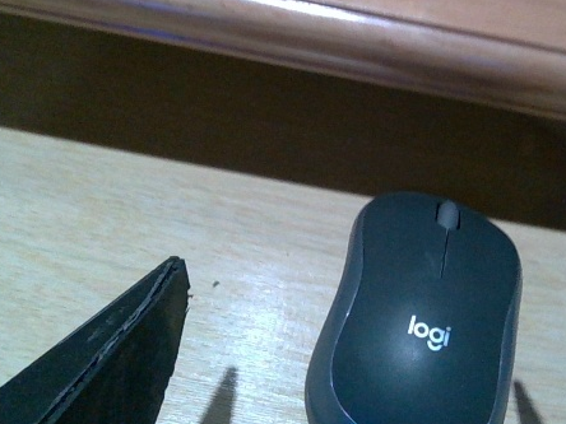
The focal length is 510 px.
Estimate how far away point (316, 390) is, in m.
0.13
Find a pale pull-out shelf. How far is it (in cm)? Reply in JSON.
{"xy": [56, 222], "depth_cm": 17.0}
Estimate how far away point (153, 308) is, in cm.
8.4
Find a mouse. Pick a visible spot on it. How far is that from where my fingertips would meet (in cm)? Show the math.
Where the fingertips would meet: pixel (388, 277), depth ≈ 10.0 cm
Mouse: pixel (418, 341), depth ≈ 13.5 cm
Ahead = object depth − fingertip depth = 13.5 − 10.0 = 3.5 cm
Right of the fingertips ≈ 1.1 cm
Down from the fingertips ≈ 2.5 cm
Distance = √(ahead² + right² + down²) = √(3.5² + 1.1² + 2.5²) = 4.4 cm
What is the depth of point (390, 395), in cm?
12.7
